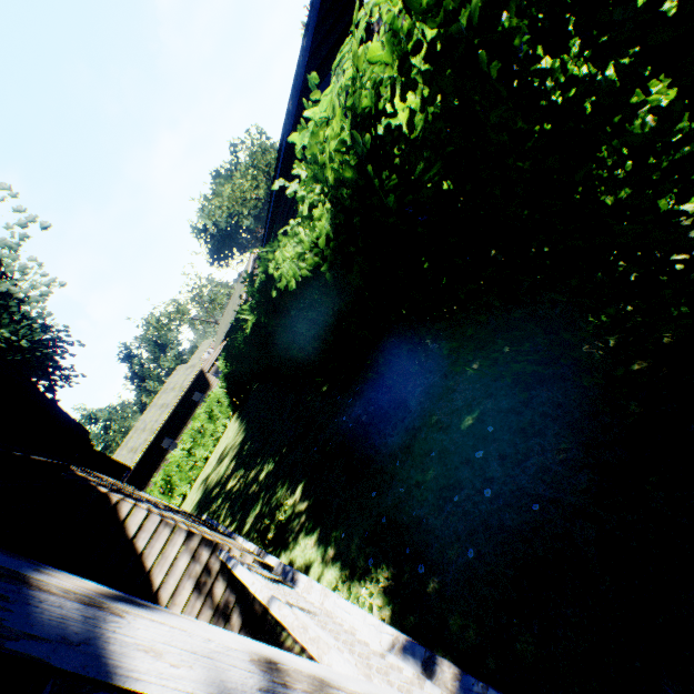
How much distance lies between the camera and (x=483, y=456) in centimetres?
368

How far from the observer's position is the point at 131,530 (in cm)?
524

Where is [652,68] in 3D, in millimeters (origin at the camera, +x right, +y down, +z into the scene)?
(950, -865, 1113)

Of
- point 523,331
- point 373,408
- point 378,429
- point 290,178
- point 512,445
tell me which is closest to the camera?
point 523,331

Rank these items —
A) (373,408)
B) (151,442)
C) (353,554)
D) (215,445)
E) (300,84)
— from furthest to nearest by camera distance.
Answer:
(151,442)
(215,445)
(300,84)
(373,408)
(353,554)

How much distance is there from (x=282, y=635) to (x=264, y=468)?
630 cm

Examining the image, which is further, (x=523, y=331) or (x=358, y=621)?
(x=358, y=621)

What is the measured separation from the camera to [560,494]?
9.18 ft

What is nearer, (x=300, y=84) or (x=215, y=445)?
(x=300, y=84)

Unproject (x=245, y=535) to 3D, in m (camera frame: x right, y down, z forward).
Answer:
(-2.52, 4.72, 8.81)

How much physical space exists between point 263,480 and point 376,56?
10443 mm

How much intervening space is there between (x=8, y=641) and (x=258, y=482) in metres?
10.1

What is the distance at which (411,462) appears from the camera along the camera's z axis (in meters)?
4.69

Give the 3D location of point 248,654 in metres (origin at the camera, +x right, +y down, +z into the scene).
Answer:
(-0.38, 1.19, 1.36)

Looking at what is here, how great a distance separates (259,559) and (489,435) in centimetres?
461

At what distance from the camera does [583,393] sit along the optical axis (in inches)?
123

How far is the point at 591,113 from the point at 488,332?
239 cm

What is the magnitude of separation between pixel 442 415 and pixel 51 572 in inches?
163

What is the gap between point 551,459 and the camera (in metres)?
3.03

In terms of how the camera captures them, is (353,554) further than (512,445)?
Yes

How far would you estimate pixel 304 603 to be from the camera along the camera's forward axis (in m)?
3.87

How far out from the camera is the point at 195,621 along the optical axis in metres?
1.44

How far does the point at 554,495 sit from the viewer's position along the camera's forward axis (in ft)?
9.29
